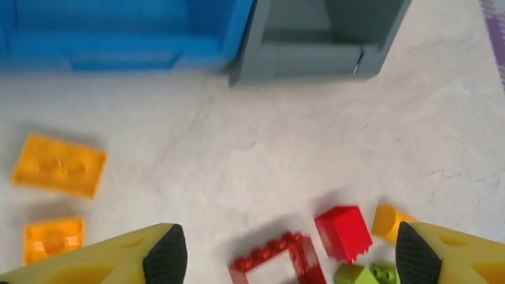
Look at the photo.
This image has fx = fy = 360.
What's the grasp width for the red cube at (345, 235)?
4.3 centimetres.
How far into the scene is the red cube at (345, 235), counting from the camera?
31.4 centimetres.
